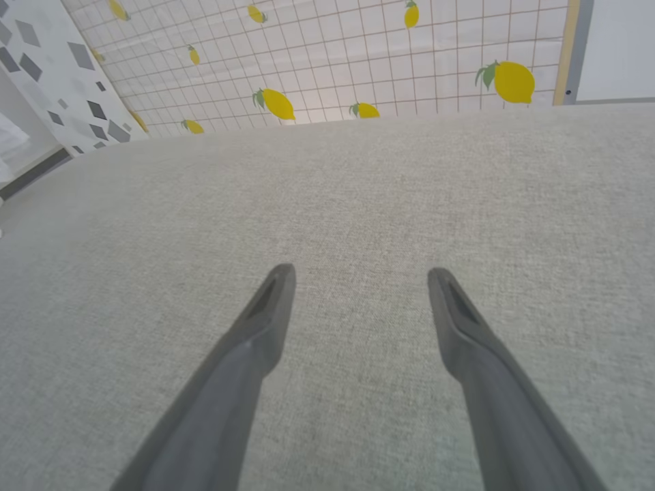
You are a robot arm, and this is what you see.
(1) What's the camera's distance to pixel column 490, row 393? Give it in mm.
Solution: Close to 66 millimeters.
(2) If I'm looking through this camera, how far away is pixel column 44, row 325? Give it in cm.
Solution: It's roughly 20.8 centimeters from the lens.
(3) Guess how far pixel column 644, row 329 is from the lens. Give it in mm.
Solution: Looks like 114 millimeters.
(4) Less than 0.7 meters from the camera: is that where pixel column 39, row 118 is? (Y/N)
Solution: N
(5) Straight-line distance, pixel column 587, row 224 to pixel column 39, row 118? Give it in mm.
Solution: They're about 1765 millimeters apart.
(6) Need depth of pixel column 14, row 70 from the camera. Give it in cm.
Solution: I'd say 117.0 centimeters.
